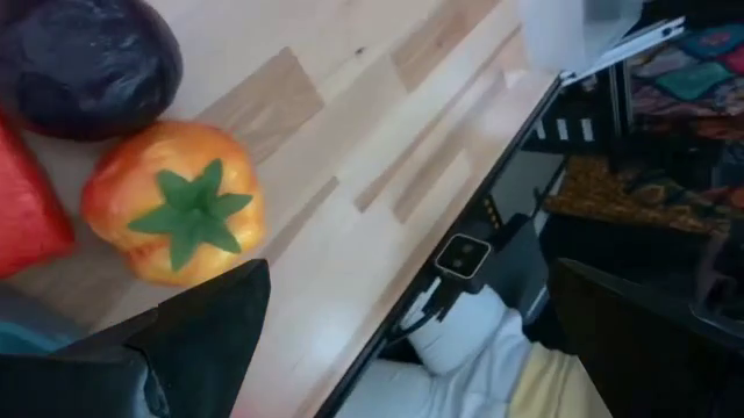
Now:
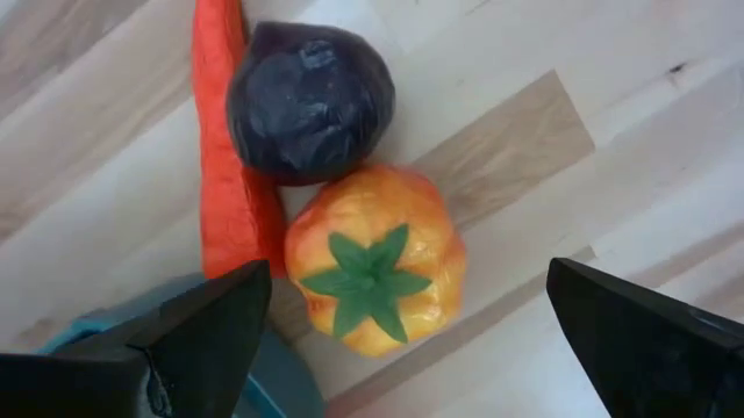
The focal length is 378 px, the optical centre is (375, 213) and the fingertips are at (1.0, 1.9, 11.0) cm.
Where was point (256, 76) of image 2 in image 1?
[33, 21]
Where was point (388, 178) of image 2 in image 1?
[188, 127]
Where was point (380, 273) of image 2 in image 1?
[205, 202]
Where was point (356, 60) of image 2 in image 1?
[147, 18]
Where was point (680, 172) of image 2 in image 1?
[374, 119]
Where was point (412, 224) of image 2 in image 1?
[223, 158]
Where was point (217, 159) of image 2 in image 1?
out of view
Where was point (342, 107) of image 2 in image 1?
[146, 59]
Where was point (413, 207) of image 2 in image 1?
[219, 146]
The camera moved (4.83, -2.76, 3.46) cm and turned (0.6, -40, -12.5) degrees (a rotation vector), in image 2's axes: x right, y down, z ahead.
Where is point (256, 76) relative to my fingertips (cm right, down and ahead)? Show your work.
Same point in image 1: (33, 21)
Lens distortion: small
Corrected for the turn = (33, 21) rotated by (-0.6, 40, 12.5) degrees = (394, 43)
Parallax in x = 394 − 256 = 138 px
Pixels from centre = 394 − 375 = 19 px
Depth = (focal length × move right − pixels from centre × move ahead) ÷ parallax = (378 × 4.83 − 19 × 3.46) ÷ 138 = (1825.74 − 65.74) ÷ 138 = 1760 ÷ 138 = 12.8 cm
Right of the camera = (x − centre x) × depth ÷ focal length = (256 − 375) × 12.8 ÷ 378 = -4.0 cm
Down from the camera = (y − centre y) × depth ÷ focal length = (76 − 213) × 12.8 ÷ 378 = -4.6 cm
Offset = (right, down, depth) − fingertips = (-4.0, -4.6, 12.8) − (1.0, 1.9, 11.0) = (-5.0, -6.5, 1.8) cm
Is that point where the fingertips would close? no
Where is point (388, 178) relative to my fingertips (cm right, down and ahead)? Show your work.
Same point in image 1: (188, 127)
Lens distortion: small
Corrected for the turn = (188, 127) rotated by (-0.6, 40, 12.5) degrees = (486, 129)
Parallax in x = 486 − 388 = 98 px
Pixels from centre = 486 − 375 = 111 px
Depth = (focal length × move right − pixels from centre × move ahead) ÷ parallax = (378 × 4.83 − 111 × 3.46) ÷ 98 = (1825.74 − 384.06) ÷ 98 = 1441.68 ÷ 98 = 14.7 cm
Right of the camera = (x − centre x) × depth ÷ focal length = (388 − 375) × 14.7 ÷ 378 = 0.5 cm
Down from the camera = (y − centre y) × depth ÷ focal length = (178 − 213) × 14.7 ÷ 378 = -1.4 cm
Offset = (right, down, depth) − fingertips = (0.5, -1.4, 14.7) − (1.0, 1.9, 11.0) = (-0.5, -3.3, 3.7) cm
Is that point where the fingertips would close? no
